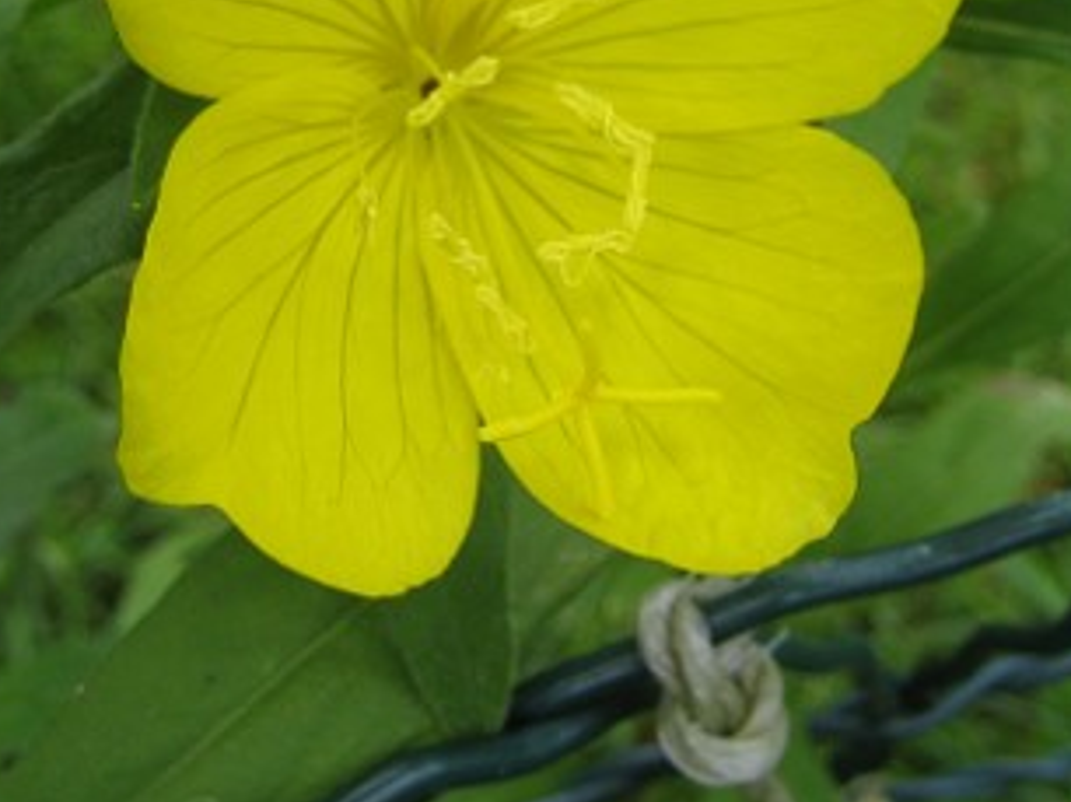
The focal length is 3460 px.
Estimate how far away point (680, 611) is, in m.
0.211
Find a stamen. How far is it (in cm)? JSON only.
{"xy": [631, 197], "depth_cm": 20.3}
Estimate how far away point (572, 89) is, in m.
0.210
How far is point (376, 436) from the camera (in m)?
0.201
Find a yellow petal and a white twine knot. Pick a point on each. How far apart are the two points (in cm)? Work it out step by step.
Yellow petal: at (299, 344), depth ≈ 20.1 cm
White twine knot: at (712, 691), depth ≈ 21.3 cm
Offset across the image ≈ 3.3 cm
Depth offset = 21.3 - 20.1 = 1.2 cm
Straight-line distance = √(offset across the image² + depth offset²) = √(3.3² + 1.2²) = 3.5 cm
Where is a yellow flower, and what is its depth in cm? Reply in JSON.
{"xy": [519, 113], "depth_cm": 21.7}
